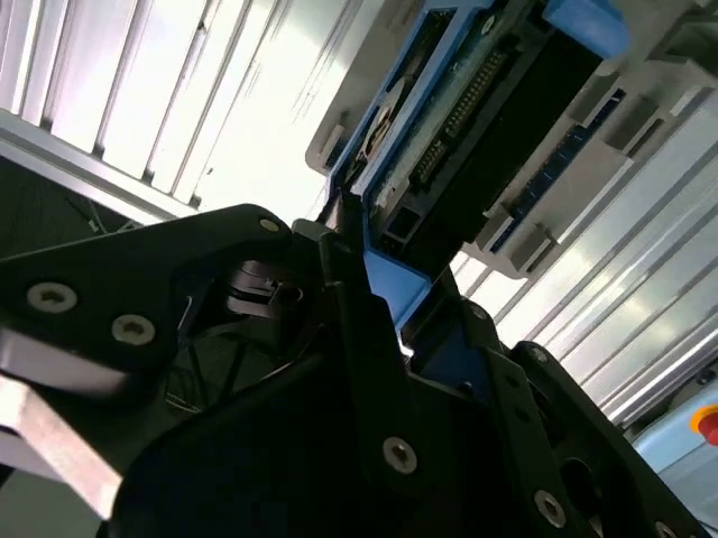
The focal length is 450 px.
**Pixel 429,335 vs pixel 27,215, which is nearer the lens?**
Pixel 429,335, I think.

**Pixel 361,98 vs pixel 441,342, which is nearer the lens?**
Pixel 441,342, I think.

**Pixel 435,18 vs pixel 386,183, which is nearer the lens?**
Pixel 386,183, I think.

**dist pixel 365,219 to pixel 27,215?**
I'd say 58.9 in.

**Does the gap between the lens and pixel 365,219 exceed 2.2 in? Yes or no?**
yes

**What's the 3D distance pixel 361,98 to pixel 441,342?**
About 9.3 in.

